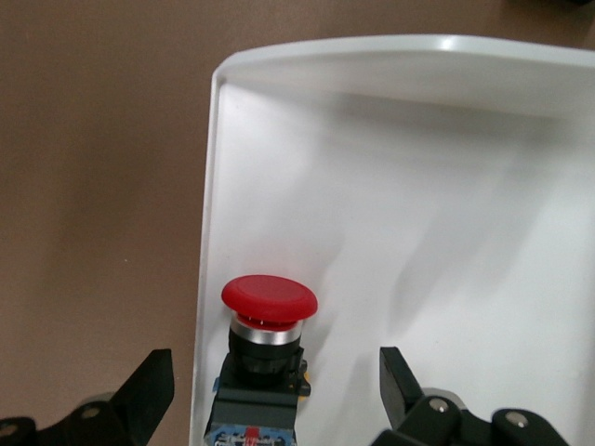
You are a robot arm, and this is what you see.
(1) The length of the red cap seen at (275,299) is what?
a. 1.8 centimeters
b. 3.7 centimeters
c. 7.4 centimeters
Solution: b
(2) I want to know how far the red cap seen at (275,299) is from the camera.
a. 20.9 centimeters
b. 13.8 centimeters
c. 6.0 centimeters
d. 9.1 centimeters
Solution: b
